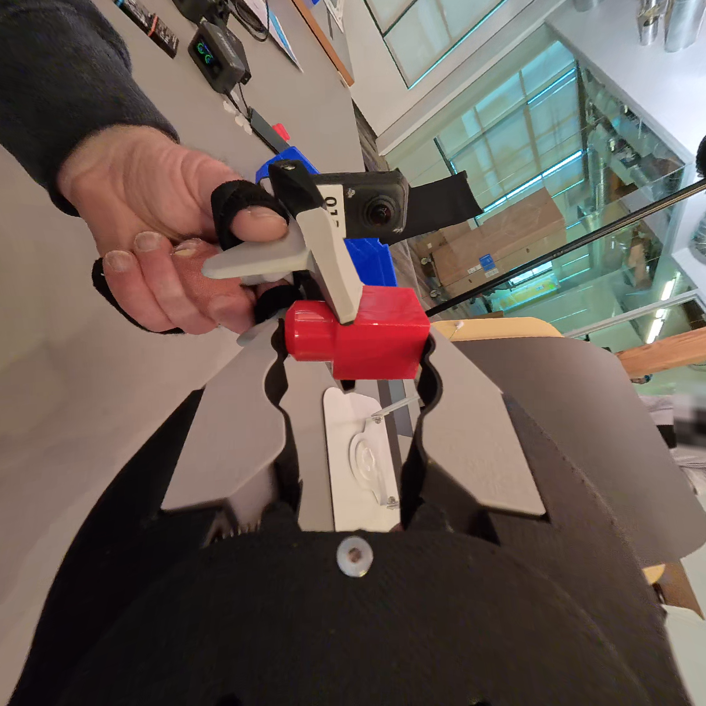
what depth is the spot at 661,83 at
Depth: 263.5 cm.
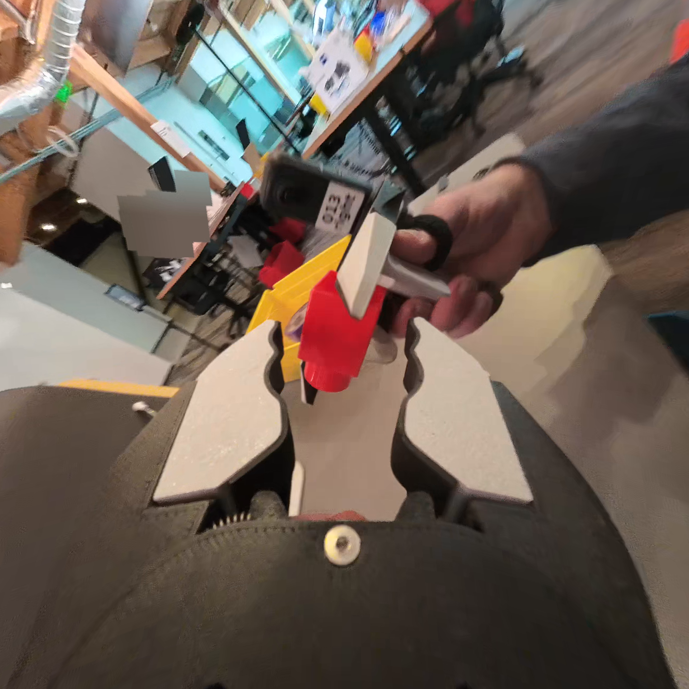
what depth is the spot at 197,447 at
Depth: 7.0 cm.
